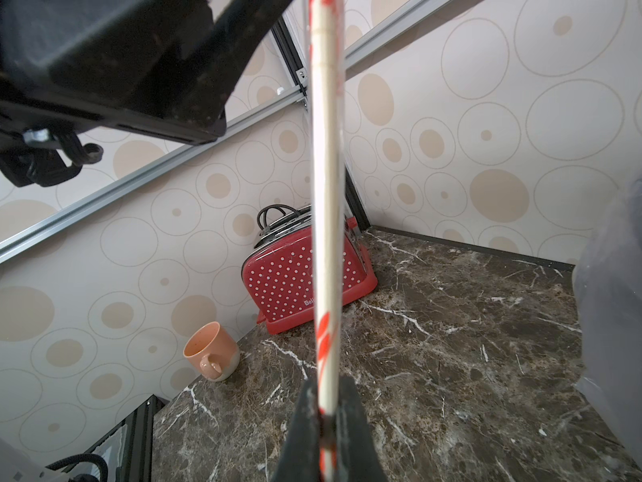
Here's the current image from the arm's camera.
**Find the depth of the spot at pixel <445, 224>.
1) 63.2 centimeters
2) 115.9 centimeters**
1

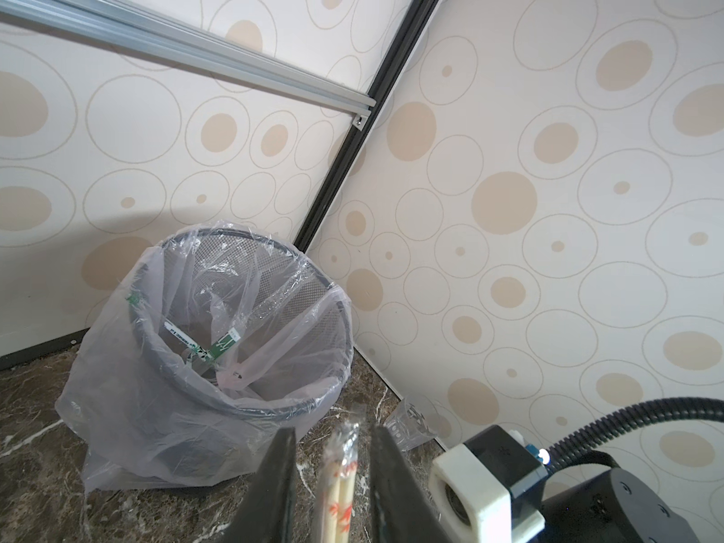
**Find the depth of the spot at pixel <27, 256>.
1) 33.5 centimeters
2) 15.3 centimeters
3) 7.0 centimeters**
1

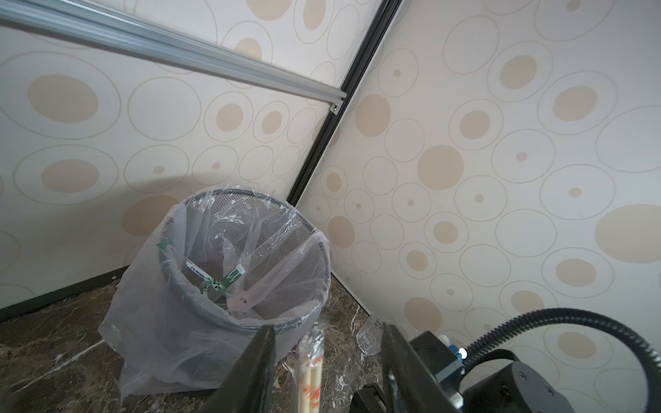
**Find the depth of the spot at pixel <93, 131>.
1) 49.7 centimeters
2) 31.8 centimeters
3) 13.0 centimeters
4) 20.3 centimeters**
2

